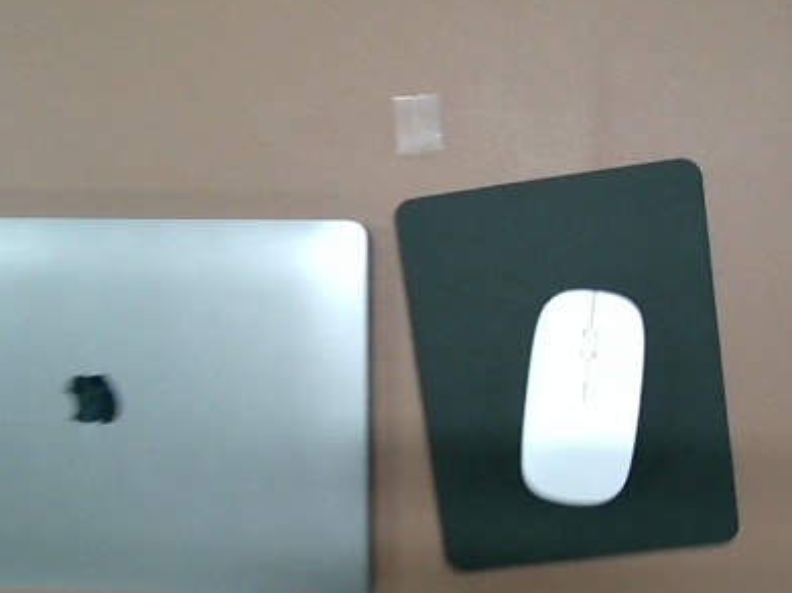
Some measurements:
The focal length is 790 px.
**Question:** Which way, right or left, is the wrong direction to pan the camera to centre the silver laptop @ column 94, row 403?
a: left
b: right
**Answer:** b: right

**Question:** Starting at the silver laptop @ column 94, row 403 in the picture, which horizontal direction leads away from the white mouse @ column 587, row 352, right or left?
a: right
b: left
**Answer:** b: left

